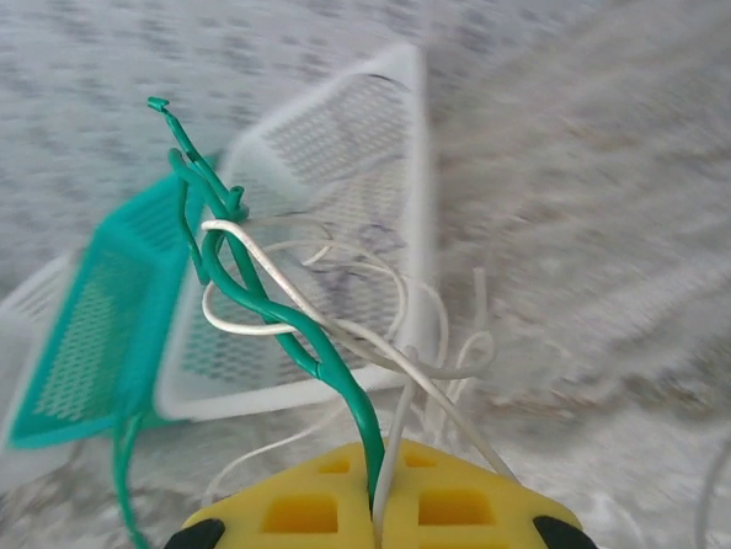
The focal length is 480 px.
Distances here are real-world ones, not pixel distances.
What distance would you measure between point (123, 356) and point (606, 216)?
635 millimetres

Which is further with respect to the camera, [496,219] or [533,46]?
[533,46]

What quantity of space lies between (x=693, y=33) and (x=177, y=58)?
51.7 cm

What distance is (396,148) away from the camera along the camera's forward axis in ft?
1.78

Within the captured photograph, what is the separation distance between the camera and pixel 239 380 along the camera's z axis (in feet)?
1.55

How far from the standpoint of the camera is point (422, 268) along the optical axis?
323 millimetres

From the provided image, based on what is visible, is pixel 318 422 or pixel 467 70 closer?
pixel 318 422

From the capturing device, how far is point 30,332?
2.823 ft

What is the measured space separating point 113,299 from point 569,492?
647mm

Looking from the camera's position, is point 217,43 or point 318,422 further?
point 217,43

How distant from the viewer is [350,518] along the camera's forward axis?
6.4cm

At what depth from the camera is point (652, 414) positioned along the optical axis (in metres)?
0.29

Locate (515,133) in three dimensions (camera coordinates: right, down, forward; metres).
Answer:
(0.147, -0.139, 0.471)

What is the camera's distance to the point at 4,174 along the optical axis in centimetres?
67.4

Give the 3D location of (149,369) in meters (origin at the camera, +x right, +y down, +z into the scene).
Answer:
(-0.289, 0.128, 0.643)

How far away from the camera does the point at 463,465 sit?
78 mm

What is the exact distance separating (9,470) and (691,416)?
2.338 ft
